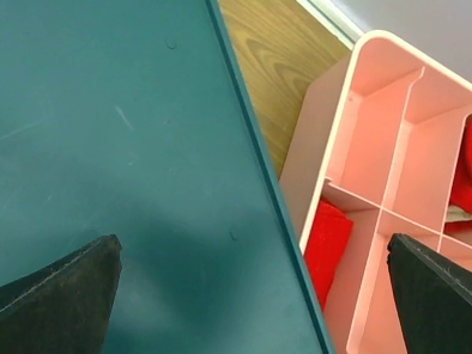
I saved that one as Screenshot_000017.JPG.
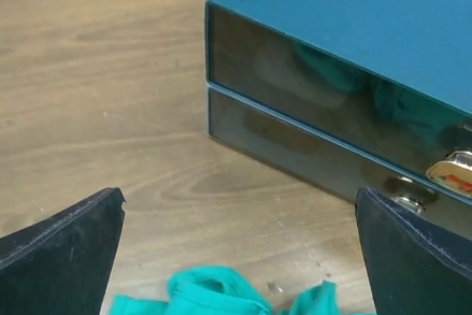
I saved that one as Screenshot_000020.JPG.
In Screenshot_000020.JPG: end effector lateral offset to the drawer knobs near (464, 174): right 4.8 inches
